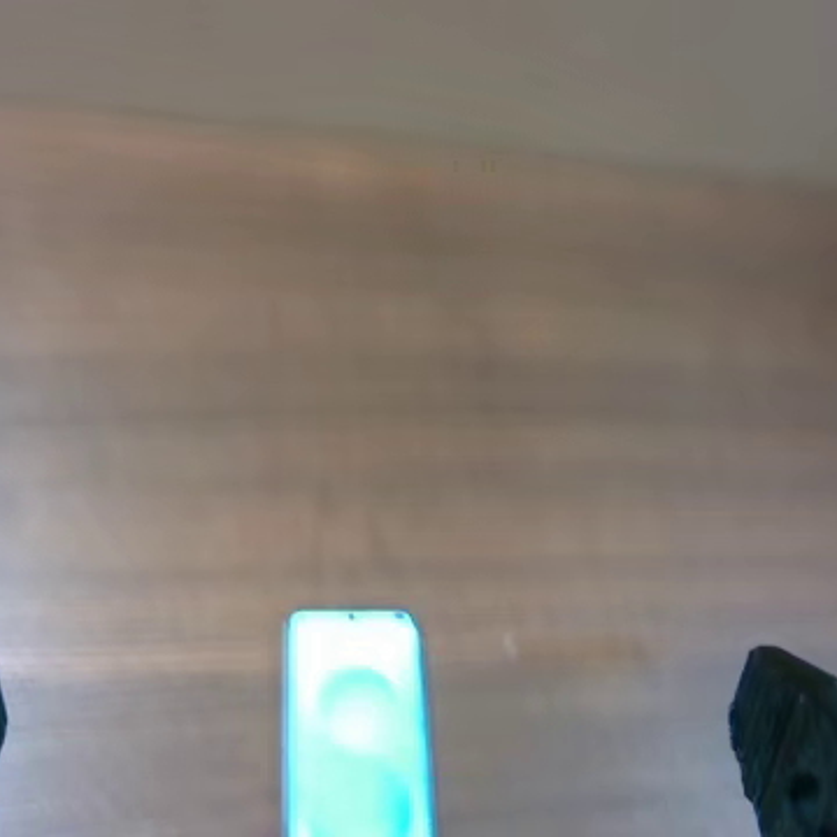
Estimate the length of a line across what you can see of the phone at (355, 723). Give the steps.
Actual size: about 7.2 cm
Endpoints: (284, 723), (426, 723)
Apparent size = 426 - 284 = 142 px
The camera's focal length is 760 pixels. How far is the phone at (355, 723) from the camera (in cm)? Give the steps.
Distance from the camera = focal length * actual size / apparent size = 760 * 7.2 / 142 = 38.5 cm
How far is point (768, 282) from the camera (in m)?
0.59
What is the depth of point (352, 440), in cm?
45.5
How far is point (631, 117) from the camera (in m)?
0.57
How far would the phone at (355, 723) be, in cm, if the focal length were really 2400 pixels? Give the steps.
Distance from the camera = focal length * actual size / apparent size = 2400 * 7.2 / 142 = 121.7 cm
